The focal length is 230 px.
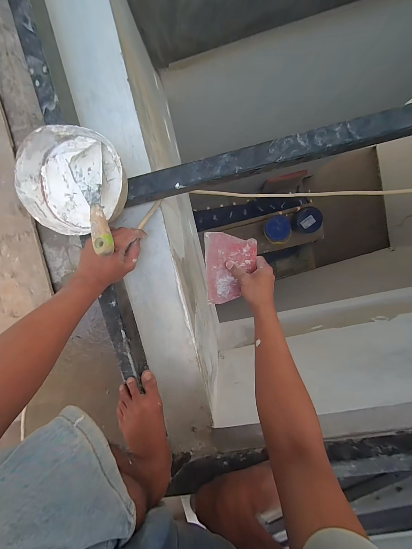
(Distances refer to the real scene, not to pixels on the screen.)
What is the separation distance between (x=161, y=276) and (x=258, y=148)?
32.4 cm

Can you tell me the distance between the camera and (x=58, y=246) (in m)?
0.65

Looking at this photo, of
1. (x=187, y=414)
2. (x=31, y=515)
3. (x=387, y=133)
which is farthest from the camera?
(x=187, y=414)

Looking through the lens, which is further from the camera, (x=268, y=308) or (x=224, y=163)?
(x=268, y=308)

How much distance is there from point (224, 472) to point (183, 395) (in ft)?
0.60

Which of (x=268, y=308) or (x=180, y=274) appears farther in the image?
(x=180, y=274)

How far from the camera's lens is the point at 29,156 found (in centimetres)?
38.5

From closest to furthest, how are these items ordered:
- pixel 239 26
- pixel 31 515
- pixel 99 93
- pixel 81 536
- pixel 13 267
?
pixel 31 515, pixel 81 536, pixel 99 93, pixel 13 267, pixel 239 26

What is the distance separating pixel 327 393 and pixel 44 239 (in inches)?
35.99

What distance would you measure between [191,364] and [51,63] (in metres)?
0.66

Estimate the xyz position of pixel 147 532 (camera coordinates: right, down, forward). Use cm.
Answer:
(-6.8, 30.1, 26.2)

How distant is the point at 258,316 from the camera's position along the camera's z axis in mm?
453

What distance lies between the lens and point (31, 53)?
0.39 meters

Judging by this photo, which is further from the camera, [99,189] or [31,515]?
[99,189]

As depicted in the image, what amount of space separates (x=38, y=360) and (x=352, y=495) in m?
1.04

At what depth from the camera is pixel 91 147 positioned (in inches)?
15.86

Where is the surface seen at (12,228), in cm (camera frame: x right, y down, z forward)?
(-54.5, -12.9, 63.5)

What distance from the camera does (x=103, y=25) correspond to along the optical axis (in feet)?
1.50

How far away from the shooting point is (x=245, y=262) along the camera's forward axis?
21.10 inches

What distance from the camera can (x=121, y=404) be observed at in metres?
0.47

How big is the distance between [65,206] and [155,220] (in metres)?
0.17

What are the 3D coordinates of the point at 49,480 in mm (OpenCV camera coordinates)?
(-118, 155, 170)

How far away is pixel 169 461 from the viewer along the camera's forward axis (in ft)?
1.47
